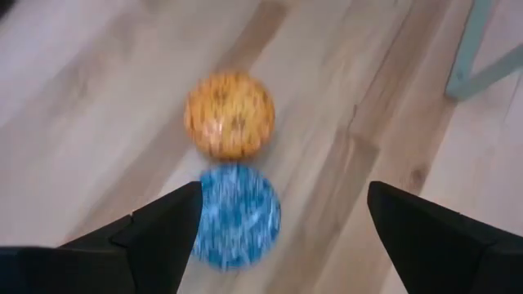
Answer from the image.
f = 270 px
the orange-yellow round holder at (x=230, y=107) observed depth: 6.3 inches
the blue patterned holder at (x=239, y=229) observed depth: 5.4 inches
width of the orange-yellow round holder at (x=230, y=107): 2.1 inches
